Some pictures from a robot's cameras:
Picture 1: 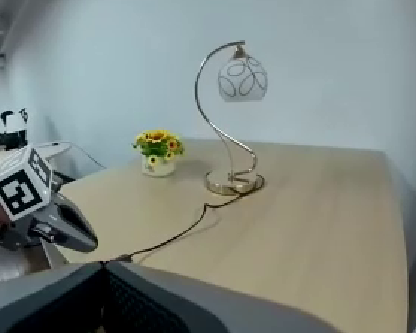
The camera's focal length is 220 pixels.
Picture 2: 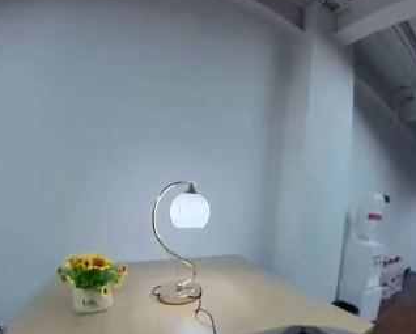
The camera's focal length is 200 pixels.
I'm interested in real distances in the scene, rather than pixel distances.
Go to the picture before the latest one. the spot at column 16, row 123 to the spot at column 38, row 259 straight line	1.219m
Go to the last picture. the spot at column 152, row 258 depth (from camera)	1.037m
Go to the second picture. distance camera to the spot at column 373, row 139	1.756m
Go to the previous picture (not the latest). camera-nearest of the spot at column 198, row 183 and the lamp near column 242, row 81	The lamp near column 242, row 81
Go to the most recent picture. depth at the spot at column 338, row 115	1.292m
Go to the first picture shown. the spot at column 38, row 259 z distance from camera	1.215m
